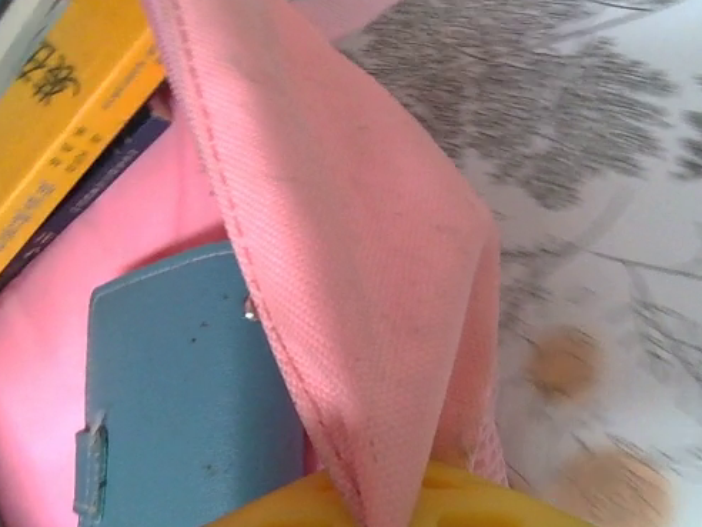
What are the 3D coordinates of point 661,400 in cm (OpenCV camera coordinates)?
(8.7, 3.8, 15.0)

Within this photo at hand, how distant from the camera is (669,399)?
14.9cm

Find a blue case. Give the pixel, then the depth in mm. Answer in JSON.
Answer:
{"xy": [190, 399], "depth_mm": 152}

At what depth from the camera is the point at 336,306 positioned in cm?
7.9

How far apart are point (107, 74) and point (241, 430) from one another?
10.7cm

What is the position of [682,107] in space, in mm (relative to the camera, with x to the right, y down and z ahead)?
(100, -47, 162)

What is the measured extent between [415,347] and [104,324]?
5.01 inches

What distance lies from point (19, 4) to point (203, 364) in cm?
12.0

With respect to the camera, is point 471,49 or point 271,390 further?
point 471,49

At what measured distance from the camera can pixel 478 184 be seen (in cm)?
18.2

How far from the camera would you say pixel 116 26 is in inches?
6.46

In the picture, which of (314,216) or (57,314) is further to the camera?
(57,314)

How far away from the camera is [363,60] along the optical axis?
0.208 m

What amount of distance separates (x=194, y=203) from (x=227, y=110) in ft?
0.411

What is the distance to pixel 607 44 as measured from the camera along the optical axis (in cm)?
17.4

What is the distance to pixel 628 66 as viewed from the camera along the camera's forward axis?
170mm

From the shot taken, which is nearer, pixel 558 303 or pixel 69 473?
pixel 558 303

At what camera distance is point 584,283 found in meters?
0.164
